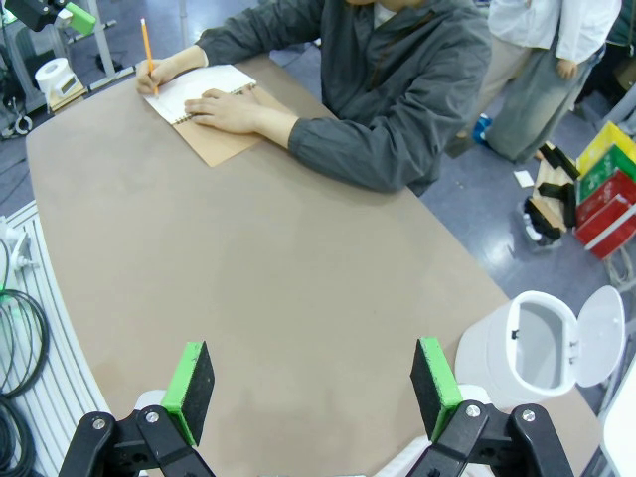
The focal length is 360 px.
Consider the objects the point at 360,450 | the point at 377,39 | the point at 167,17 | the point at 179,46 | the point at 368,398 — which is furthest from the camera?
the point at 167,17

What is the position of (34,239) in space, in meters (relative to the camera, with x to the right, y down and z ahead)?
(-0.631, -0.017, 0.625)

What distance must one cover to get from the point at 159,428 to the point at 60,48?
281.8 cm

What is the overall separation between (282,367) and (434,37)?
576mm

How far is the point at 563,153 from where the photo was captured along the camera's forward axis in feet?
6.837

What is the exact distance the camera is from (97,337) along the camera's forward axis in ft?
1.427

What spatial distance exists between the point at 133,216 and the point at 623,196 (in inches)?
90.20

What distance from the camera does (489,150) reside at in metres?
2.087

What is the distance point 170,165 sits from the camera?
589 mm

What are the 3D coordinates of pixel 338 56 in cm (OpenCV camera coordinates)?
(4.4, -41.2, 70.1)

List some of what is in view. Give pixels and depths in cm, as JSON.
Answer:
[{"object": "lidded white bin", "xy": [532, 352], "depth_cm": 45.2}]

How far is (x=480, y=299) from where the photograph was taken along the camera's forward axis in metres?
0.538

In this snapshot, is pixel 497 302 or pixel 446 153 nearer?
pixel 497 302

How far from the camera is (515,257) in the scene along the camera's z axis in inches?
66.96

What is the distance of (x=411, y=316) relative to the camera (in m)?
0.511

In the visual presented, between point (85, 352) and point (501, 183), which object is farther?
point (501, 183)

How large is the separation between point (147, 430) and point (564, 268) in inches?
86.31

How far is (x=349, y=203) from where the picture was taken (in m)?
0.595
